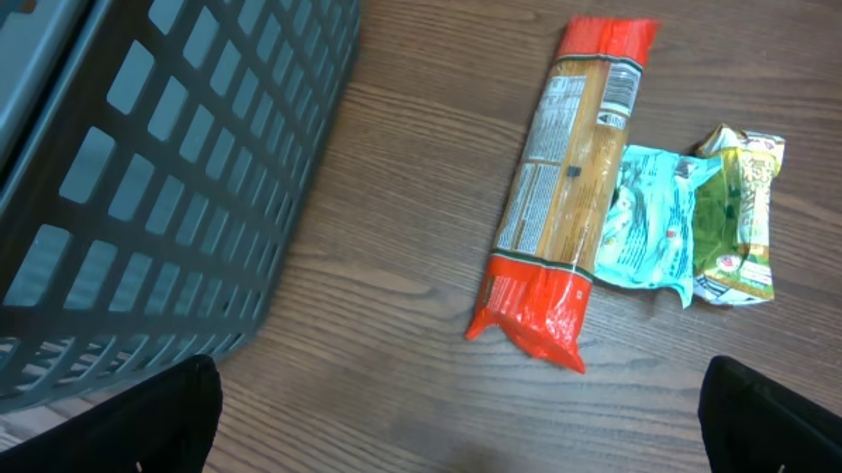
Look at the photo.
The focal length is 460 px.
Relative position in the image: is the long orange-red package located at (x=537, y=283) right or left of the green packet located at (x=734, y=275)? Left
If the teal packet located at (x=645, y=247) marks the destination, how far should the long orange-red package located at (x=537, y=283) travel left/right, up/down and forward/back as the camera sees it? [meters] Right by 0.083 m / up by 0.025 m / forward by 0.012 m
Would a 0.08 m advance along the gripper axis leave the fingertips short of the level of the green packet located at (x=734, y=275)? Yes
